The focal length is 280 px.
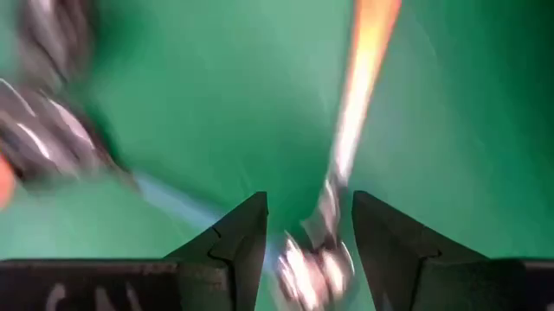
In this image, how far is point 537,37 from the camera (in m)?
0.120

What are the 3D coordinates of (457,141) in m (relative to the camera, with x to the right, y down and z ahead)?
(0.079, -0.007, 0.125)

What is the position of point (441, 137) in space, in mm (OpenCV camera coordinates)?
(72, -9, 125)

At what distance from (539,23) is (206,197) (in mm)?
165

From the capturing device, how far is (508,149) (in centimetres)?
12.4

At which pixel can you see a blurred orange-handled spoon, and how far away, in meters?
(342,146), 0.128 meters

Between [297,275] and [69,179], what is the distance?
120 mm

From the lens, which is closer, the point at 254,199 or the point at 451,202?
the point at 254,199

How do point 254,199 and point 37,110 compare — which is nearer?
point 254,199

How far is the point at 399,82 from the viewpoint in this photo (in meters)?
0.125

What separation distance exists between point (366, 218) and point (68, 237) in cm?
14.3

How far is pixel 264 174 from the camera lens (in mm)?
131

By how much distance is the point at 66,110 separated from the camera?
0.128 m

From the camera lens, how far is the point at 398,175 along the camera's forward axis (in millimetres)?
127

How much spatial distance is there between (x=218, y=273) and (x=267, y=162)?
83 millimetres

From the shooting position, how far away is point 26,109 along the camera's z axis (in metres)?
0.125

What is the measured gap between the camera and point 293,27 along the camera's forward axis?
0.126 m
